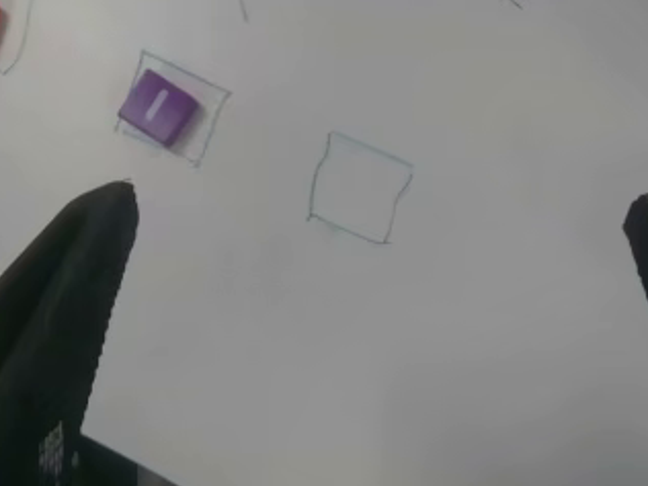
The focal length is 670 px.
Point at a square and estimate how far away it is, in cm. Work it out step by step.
Position in the image: (363, 177)
Edges: (342, 231), (373, 148)
Apparent size = sqrt((373 - 342)**2 + (231 - 148)**2) = 89 px
Real size ~ 4.9 cm
Distance = focal length * real size / apparent size = 670 * 4.9 / 89 = 36.9 cm
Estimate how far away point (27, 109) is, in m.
0.358
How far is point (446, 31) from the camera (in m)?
0.368
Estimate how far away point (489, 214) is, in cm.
37.2
